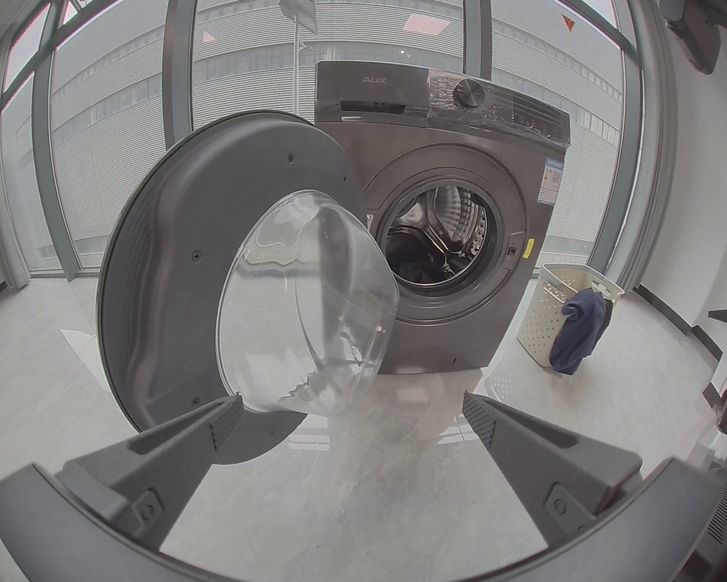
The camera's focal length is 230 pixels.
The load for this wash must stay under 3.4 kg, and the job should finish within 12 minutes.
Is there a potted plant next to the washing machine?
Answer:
No, there isn't one.
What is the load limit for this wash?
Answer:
The load must stay under 3.4 kg.
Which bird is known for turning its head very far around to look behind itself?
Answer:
The owl is known for turning its head very far around.
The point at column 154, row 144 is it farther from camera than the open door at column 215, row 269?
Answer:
yes
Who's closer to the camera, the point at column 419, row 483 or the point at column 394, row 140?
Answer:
the point at column 394, row 140
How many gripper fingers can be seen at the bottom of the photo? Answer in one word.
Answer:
Two
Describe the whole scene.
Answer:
A dark grey front-loading washing machine stands on a pale, shiny floor with its round door swung open. A light-coloured basket with dark blue cloth hanging over its side sits to the right. Tall windows behind show a large building outside.
